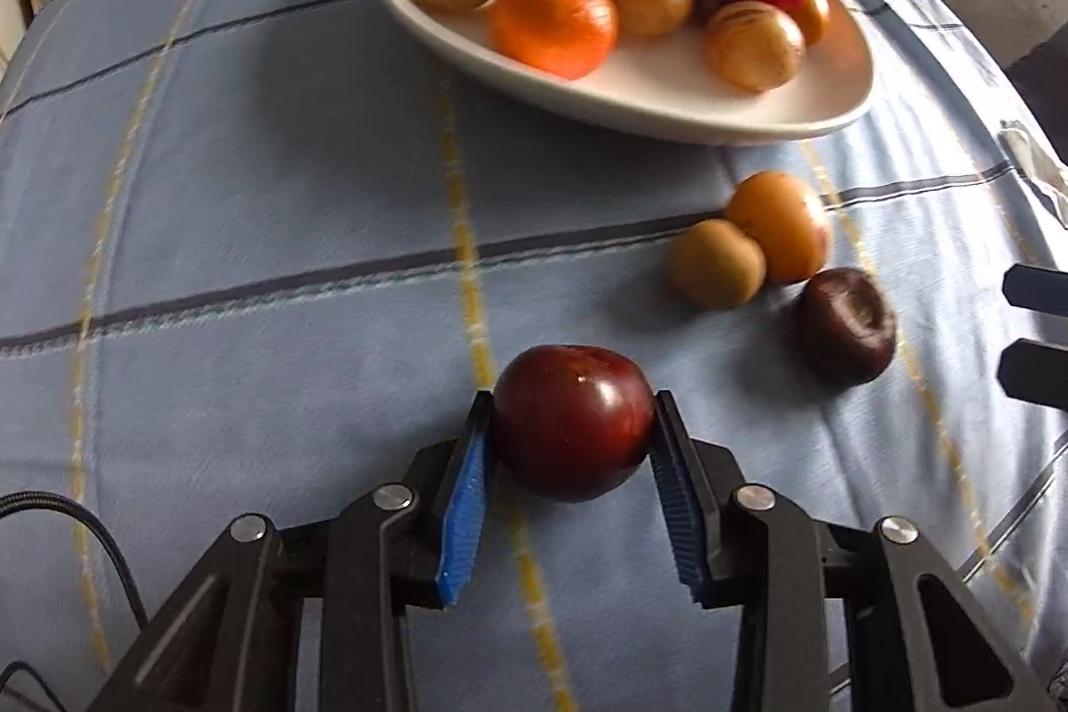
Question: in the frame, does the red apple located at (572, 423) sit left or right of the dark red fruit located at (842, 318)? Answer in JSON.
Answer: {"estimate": "left"}

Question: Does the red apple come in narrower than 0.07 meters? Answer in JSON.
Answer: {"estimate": true}

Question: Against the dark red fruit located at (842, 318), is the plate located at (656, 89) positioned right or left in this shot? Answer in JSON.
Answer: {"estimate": "left"}

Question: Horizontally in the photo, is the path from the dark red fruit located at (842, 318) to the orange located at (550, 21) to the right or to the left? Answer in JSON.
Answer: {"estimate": "left"}

